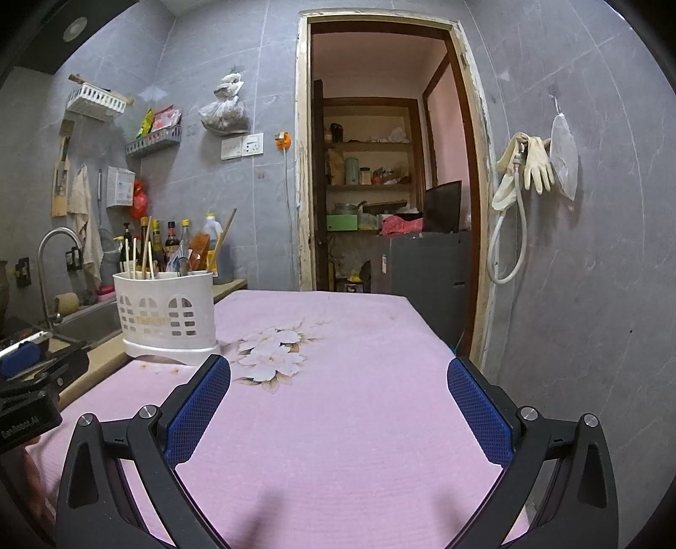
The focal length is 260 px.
The distance from the camera to pixel column 290, row 143 comes out to 83.1 cm.
Pixel column 324, row 369 sits 32.0 cm from the camera.
The straight-line distance between pixel column 324, row 369 and pixel column 302, row 125 is 86.1 cm.
From the lens, pixel column 307, row 148 is about 86.0 cm away.
The scene depth at pixel column 302, row 125 is 82.8 cm.
The 3D distance between pixel column 232, row 277 and pixel column 415, row 346 comes to 73.5 cm.
In this image, the depth of pixel column 270, row 345 is roughly 38.9 cm.
Of pixel column 415, row 346 and pixel column 232, row 277, the lower depth value goes to pixel column 415, row 346.
